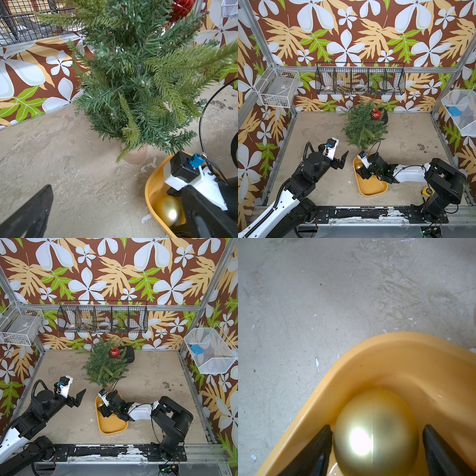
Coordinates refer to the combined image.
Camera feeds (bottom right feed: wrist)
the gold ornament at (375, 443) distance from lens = 7.4 cm
